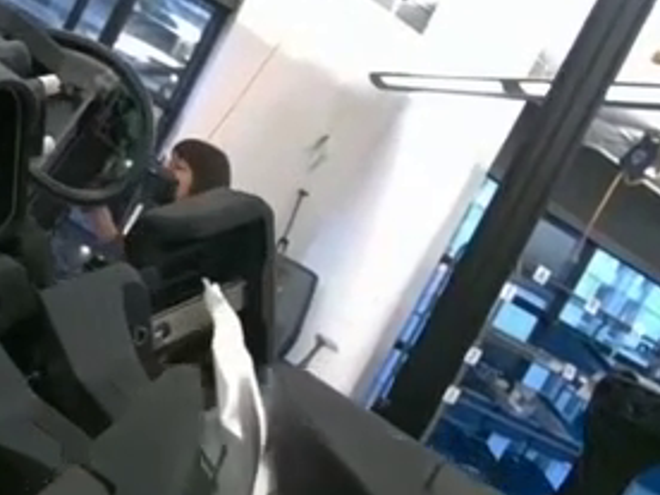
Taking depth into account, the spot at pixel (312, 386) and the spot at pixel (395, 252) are 449 centimetres apart.
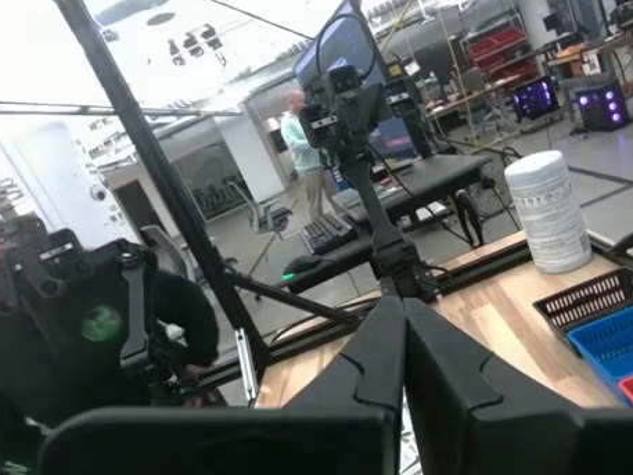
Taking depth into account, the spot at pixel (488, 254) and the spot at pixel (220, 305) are 58 centimetres apart.
